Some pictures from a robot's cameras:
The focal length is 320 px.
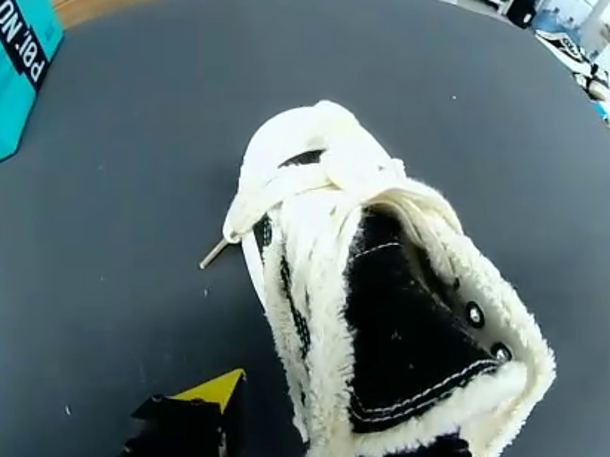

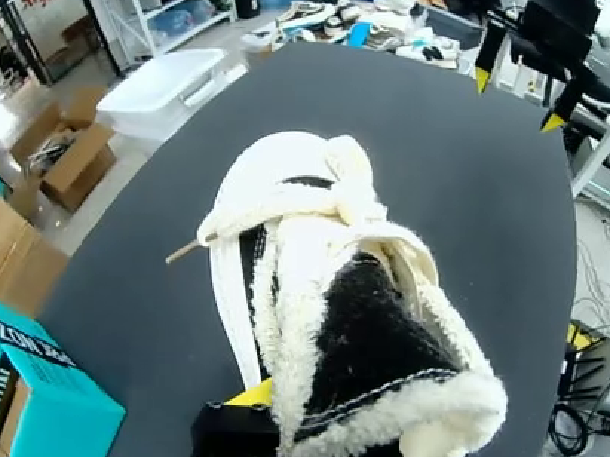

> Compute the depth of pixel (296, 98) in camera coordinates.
Looks like 21.7 in.
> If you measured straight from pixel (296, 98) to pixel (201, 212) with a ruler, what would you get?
Roughly 11.3 in.
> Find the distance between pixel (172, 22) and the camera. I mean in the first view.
Roughly 11.0 in.
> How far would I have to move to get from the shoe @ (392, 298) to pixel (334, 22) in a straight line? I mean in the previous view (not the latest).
Around 12.9 in, point to point.
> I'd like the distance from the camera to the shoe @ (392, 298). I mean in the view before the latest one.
Depth: 3.4 in.
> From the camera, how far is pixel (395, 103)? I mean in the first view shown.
9.6 in from the camera.
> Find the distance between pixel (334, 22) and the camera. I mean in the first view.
It's roughly 11.6 in from the lens.
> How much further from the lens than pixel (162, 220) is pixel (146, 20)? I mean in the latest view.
Roughly 65.1 in.
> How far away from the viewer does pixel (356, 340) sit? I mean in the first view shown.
It's 3.0 in away.
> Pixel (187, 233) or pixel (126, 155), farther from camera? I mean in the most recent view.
It's pixel (126, 155).
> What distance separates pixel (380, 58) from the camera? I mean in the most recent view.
I'd say 24.8 in.
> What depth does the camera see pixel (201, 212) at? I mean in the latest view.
16.4 in.
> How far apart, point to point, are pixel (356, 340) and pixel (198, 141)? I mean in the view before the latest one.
7.2 in
